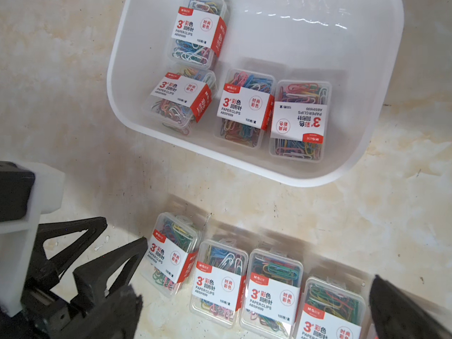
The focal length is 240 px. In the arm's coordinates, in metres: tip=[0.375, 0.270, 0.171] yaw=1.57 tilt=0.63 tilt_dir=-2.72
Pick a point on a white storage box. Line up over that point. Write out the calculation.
White storage box: at (309, 38)
Where the gripper would land: (301, 232)
Error right in the picture ≈ 0.012 m
Error up in the picture ≈ 0.186 m
Picture right, in the arm's axes = (cos(yaw), sin(yaw)) = (cos(1.57), sin(1.57)) = (0.001, 1.000)
Picture up, in the arm's axes = (-sin(yaw), cos(yaw)) = (-1.000, 0.001)
Move = error right × picture right + error up × picture up = 0.012 × (0.001, 1.000) + 0.186 × (-1.000, 0.001) = (-0.186, 0.012) m
Goal = tip + move = (0.375, 0.270) + (-0.186, 0.012) = (0.189, 0.282) m
Distance to move = √((-0.186)² + 0.012²) = 0.186 m
Lined up to begin with (within 0.02 m)? 0.186 ≥ 0.02, so no
